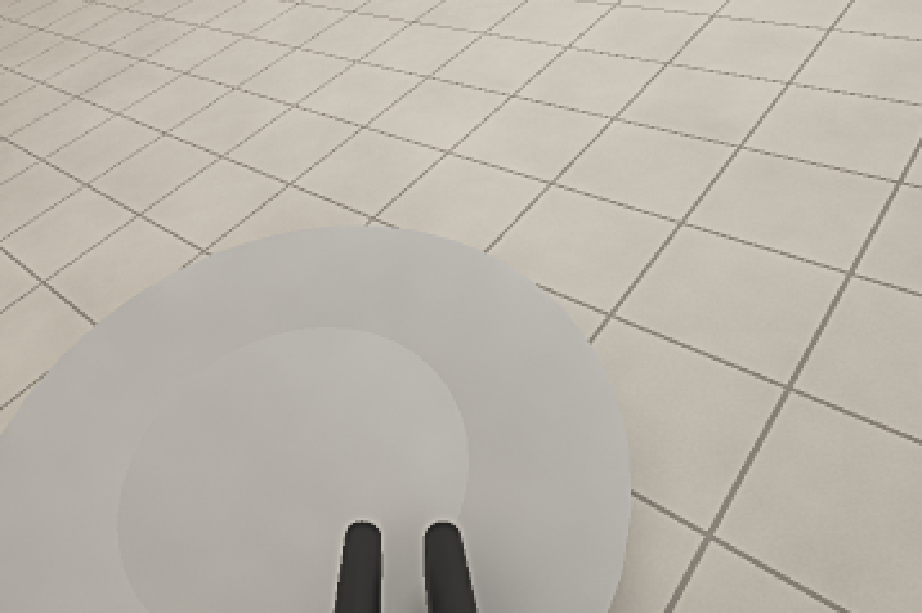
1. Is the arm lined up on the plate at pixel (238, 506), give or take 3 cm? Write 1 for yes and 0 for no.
0
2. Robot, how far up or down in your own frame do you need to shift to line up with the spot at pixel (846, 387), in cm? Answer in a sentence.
Measured in the wrist cam image, the spot at pixel (846, 387)'s vertical distance from the end effector's aim line is 3.2 cm up.
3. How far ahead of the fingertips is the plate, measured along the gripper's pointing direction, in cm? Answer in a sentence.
The approach depth from the fingertips to the plate is about 2.8 cm.
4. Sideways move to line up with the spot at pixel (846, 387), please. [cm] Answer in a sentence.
Measured left/right from the fingertips, the spot at pixel (846, 387) sits 12.1 cm right.
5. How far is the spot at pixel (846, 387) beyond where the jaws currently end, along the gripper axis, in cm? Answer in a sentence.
To be level with the spot at pixel (846, 387), the gripper must still advance 3.1 cm.
